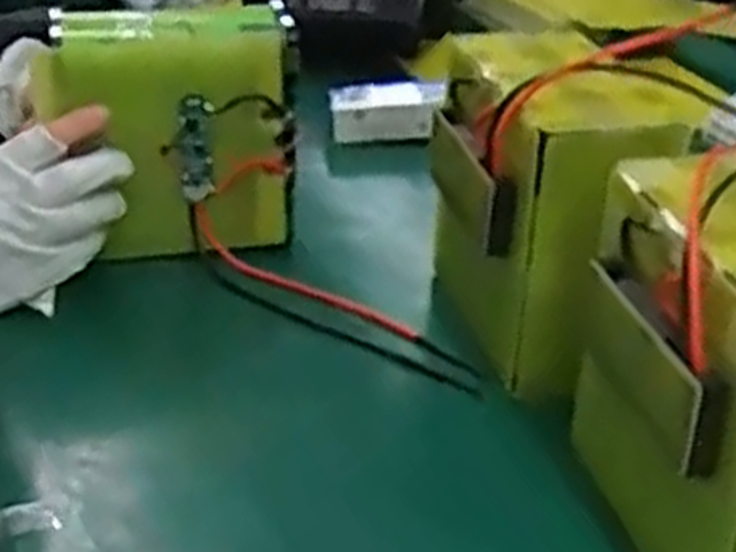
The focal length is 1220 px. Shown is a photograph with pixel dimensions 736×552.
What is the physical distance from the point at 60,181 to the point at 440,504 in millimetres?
273

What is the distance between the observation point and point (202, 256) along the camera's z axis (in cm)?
74.3

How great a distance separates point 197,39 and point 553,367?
27.6cm

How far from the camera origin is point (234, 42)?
699 mm

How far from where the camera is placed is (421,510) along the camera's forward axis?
1.794 feet

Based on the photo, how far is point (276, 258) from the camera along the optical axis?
76.2cm

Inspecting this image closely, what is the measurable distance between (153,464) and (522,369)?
0.624 ft

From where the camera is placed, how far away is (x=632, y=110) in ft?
2.017

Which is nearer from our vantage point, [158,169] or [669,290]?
[669,290]

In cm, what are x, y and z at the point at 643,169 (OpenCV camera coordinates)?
(11.4, -4.4, 52.6)

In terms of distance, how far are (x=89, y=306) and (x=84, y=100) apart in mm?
120

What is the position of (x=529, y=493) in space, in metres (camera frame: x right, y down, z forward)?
(0.072, 0.099, 0.566)

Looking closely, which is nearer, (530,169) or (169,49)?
(530,169)

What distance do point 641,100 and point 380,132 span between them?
1.035ft

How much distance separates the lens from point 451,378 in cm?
66.0

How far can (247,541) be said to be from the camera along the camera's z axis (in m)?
0.526

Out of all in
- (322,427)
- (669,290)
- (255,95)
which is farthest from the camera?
(255,95)

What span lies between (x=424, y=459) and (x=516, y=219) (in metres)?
0.124

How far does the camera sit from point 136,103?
692 millimetres

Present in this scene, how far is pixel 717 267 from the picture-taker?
1.480ft

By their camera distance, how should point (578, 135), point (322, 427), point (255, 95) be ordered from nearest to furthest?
point (578, 135) < point (322, 427) < point (255, 95)

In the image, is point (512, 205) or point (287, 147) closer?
point (512, 205)

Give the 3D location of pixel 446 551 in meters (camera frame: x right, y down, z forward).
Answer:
(0.033, 0.116, 0.519)
